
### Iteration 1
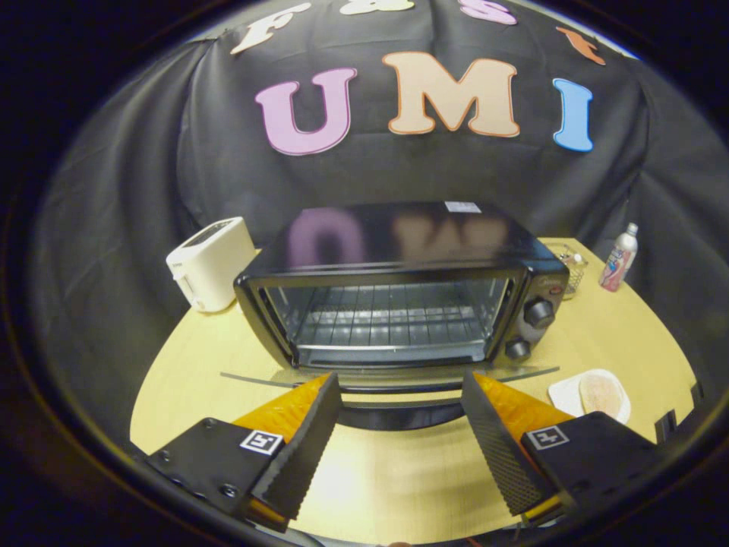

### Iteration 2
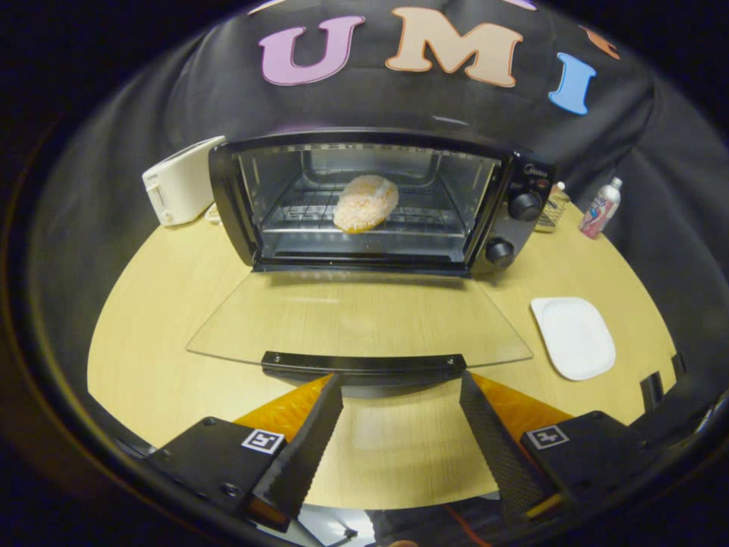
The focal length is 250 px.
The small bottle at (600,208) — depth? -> Somewhere near 34.0 cm.
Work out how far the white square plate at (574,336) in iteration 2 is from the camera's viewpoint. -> Depth: 22.3 cm.
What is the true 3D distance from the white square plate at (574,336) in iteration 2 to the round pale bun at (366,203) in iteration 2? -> It comes to 31.1 cm.
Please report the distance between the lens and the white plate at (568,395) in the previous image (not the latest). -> Looks like 20.5 cm.
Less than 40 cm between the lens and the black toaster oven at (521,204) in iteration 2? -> yes
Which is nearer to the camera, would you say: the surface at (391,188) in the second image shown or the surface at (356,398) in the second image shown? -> Going with the surface at (356,398) in the second image shown.
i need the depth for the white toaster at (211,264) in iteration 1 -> I'd estimate 41.9 cm.
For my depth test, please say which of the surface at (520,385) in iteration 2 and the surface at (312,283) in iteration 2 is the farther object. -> The surface at (312,283) in iteration 2 is more distant.
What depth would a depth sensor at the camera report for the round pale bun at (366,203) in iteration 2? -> The camera is 22.5 cm from the round pale bun at (366,203) in iteration 2.
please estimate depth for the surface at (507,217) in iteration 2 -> About 22.0 cm from the camera.
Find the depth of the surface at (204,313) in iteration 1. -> Looks like 45.7 cm.
